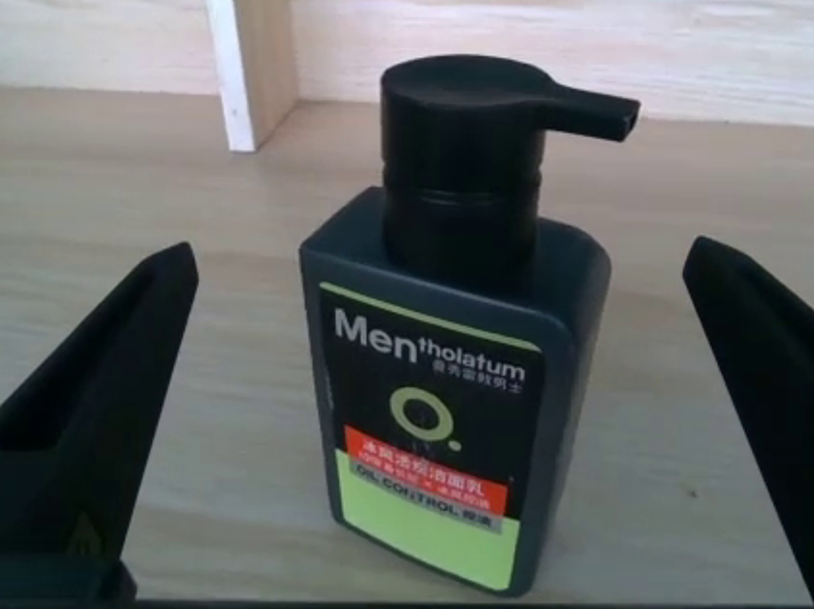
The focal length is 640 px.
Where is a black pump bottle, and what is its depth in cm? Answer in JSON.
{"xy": [454, 286], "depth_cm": 11.6}
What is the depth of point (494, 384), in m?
0.12
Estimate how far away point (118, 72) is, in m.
0.51
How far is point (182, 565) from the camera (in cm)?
18.0
